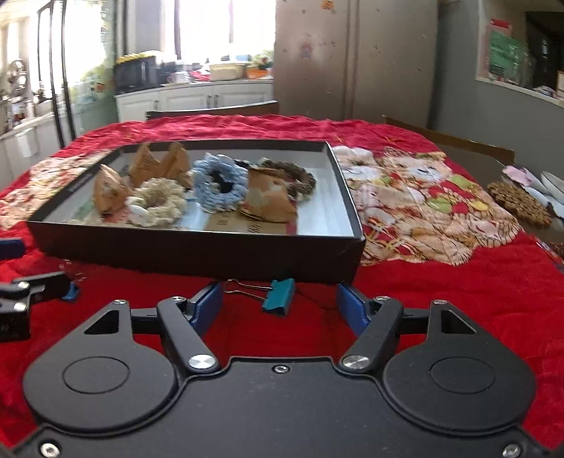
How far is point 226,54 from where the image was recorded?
1831 millimetres

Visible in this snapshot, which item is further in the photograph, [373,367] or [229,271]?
[229,271]

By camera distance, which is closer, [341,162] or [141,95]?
[341,162]

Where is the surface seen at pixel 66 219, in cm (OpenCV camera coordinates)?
(-25.1, -0.2, 23.4)

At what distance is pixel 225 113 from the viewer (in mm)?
808

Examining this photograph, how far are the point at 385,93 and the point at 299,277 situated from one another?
1.401m

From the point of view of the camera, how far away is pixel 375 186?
0.300 m

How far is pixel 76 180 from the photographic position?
0.257 metres

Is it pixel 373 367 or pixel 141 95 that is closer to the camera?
pixel 373 367

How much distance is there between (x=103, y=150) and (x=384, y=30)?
1392 millimetres

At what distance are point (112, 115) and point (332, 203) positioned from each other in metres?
2.391

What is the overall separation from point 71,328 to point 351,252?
20.7 cm

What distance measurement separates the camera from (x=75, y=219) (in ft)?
0.774

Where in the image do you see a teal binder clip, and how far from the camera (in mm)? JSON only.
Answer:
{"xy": [280, 296], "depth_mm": 166}

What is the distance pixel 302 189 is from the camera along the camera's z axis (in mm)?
270

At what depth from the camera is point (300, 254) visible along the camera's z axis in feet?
0.555

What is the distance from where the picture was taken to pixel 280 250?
0.551 ft

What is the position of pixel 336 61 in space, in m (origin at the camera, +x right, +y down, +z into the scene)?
(0.298, -0.842, 1.179)

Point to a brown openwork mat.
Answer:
[521, 203]
